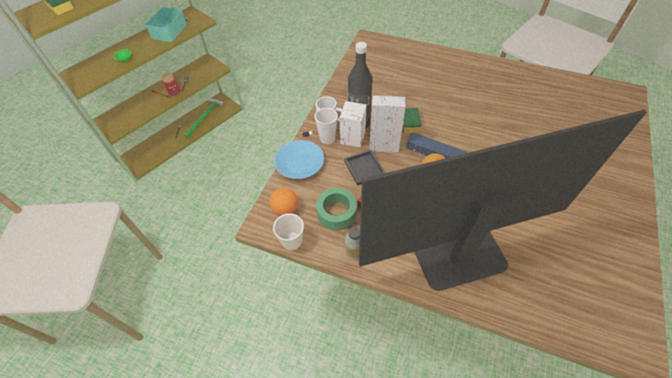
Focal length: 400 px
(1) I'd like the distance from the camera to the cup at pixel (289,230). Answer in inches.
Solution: The camera is 43.3 inches from the cup at pixel (289,230).
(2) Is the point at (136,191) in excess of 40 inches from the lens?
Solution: yes
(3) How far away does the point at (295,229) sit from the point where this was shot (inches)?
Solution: It's roughly 43.1 inches from the lens.
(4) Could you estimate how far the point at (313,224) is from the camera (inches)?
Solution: That's 44.3 inches.
